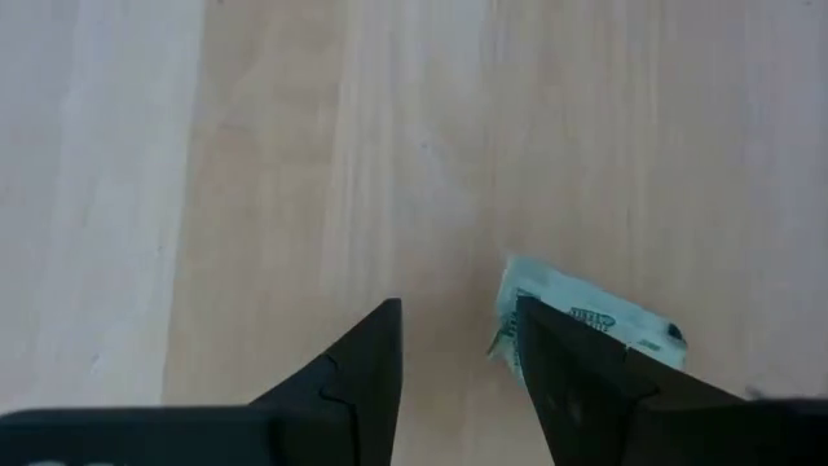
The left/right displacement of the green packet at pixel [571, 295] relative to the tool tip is 3.1 centimetres right.
